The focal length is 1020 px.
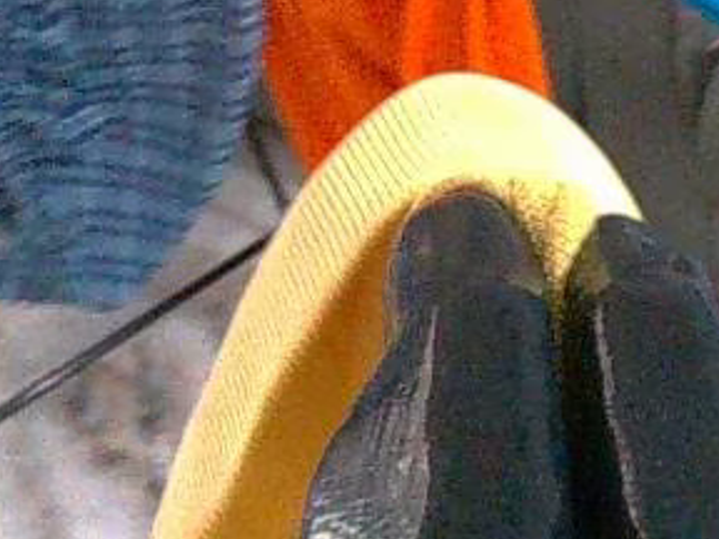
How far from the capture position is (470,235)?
0.269ft

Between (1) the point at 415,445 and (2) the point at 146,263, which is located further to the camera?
(2) the point at 146,263

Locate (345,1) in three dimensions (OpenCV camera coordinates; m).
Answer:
(-0.012, -0.243, 0.893)

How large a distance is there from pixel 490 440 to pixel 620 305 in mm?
16

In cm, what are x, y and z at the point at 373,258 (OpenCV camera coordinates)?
(0.2, -0.1, 10.6)

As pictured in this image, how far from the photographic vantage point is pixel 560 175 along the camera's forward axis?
0.322 ft

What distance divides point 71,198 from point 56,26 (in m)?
0.128

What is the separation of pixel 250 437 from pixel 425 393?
2.29 inches

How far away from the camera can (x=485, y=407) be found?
65 millimetres

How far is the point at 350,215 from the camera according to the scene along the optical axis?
0.352 feet

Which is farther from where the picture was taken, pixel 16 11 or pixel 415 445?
pixel 16 11

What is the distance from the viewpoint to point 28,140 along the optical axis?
0.713 meters

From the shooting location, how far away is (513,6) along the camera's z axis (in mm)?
799

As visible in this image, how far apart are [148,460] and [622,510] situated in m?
1.061

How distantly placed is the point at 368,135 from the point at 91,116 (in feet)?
2.154

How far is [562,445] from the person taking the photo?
0.065 meters

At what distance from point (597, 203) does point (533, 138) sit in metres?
0.013

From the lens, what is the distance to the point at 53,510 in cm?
104.6

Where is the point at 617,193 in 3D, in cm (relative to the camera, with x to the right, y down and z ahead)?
(2.6, -0.8, 10.1)

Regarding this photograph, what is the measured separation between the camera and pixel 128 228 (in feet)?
2.567
